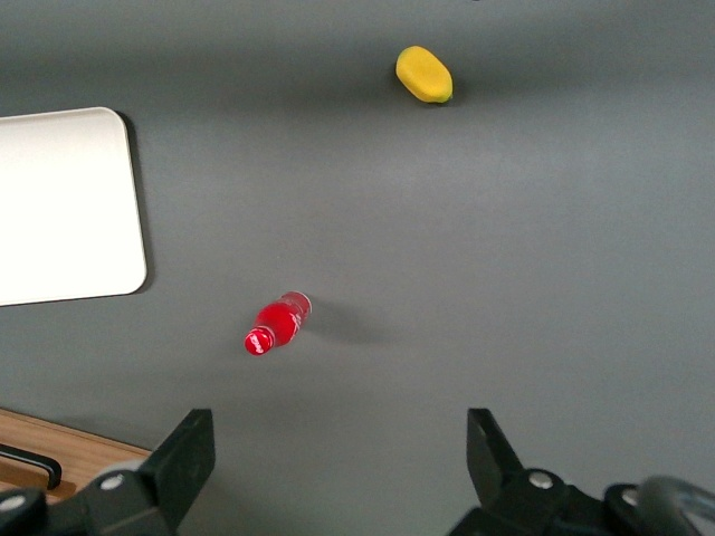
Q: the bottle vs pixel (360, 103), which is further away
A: pixel (360, 103)
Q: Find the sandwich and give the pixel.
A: The camera can't see the sandwich from here.
